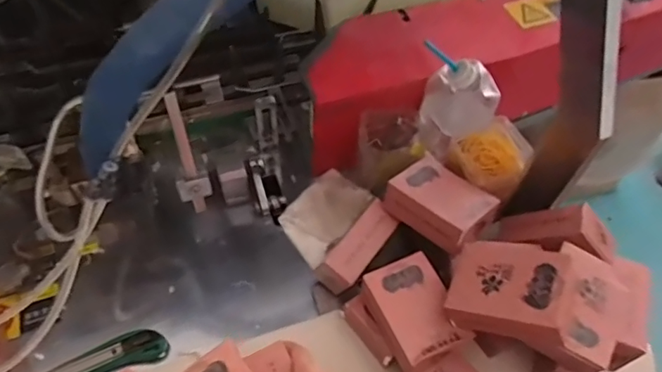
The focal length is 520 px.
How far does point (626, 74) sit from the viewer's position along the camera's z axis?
2076 mm

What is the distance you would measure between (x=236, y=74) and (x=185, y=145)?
0.20 metres

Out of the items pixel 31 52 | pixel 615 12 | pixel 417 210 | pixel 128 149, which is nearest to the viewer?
pixel 615 12

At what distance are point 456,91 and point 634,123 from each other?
3.371 ft

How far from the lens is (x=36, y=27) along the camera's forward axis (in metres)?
0.80

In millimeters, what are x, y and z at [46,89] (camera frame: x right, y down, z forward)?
(-397, -135, 716)

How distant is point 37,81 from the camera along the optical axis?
2.353ft

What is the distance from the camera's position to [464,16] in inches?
36.75

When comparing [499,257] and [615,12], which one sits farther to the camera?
[499,257]

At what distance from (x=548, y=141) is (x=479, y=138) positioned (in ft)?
0.27

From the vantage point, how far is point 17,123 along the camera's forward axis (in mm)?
693

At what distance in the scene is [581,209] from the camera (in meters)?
0.56

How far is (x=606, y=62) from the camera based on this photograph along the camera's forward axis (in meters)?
0.47

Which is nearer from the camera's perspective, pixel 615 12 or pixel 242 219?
pixel 615 12

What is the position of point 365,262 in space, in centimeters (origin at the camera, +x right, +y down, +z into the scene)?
(3.9, 8.6, 58.0)

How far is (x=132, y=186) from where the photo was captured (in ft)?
1.78

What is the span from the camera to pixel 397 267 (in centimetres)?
55.7

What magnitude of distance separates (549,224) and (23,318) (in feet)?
2.08

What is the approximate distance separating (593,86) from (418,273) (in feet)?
0.82

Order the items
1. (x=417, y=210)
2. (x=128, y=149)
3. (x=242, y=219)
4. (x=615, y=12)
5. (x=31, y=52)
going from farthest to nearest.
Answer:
(x=31, y=52) > (x=242, y=219) > (x=417, y=210) > (x=128, y=149) > (x=615, y=12)

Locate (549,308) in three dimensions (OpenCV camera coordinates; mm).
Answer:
(191, 107, 453)

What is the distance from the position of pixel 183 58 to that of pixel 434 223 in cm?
31.2

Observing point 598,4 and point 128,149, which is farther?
point 128,149
